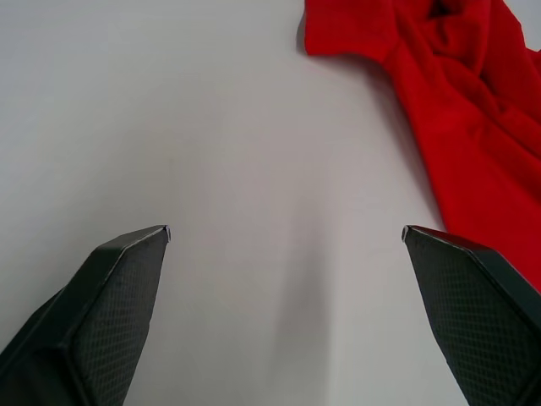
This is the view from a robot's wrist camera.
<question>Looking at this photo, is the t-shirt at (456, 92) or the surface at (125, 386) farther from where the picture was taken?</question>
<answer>the t-shirt at (456, 92)</answer>
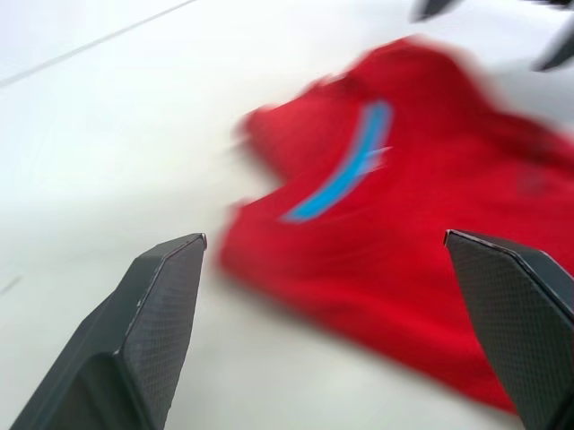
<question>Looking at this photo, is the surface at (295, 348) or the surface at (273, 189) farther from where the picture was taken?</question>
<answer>the surface at (273, 189)</answer>
